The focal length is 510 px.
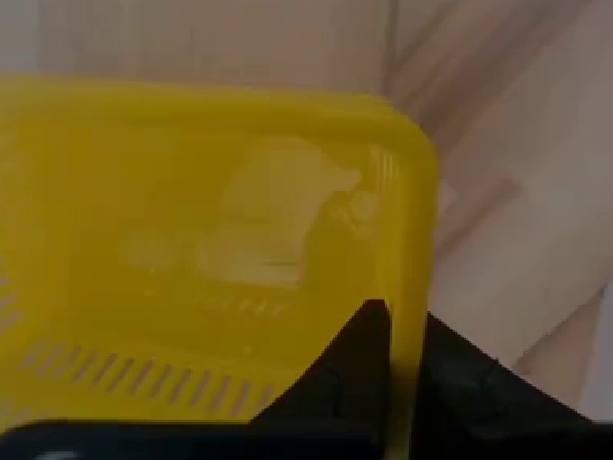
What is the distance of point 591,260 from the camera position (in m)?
0.263

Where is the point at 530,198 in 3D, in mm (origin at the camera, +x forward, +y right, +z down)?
(265, 120, -17)

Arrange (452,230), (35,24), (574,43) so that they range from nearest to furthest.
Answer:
(35,24)
(574,43)
(452,230)

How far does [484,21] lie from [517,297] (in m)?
0.149

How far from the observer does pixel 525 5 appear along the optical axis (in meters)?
0.245

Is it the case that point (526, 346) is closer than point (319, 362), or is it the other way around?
point (319, 362)

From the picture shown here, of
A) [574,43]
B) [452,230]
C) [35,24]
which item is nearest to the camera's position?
[35,24]

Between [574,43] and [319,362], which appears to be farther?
[574,43]

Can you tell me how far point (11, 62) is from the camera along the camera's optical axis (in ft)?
0.549

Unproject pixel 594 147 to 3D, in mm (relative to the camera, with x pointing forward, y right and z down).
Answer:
(250, 148, -42)

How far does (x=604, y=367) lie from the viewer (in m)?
0.274

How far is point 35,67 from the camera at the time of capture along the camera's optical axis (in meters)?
0.165

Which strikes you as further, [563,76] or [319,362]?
[563,76]

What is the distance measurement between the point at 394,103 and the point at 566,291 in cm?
14.1

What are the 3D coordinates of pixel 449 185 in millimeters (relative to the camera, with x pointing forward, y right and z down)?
(276, 79, -24)

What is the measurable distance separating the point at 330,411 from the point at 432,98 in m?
0.236

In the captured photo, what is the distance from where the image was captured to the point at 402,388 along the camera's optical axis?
0.082 metres

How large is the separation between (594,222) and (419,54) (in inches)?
5.04

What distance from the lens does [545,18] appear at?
9.59 inches

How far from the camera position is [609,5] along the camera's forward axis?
234 mm

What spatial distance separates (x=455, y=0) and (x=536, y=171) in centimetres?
9.7

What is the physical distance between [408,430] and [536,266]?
0.714 feet

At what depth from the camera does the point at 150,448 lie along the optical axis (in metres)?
0.034
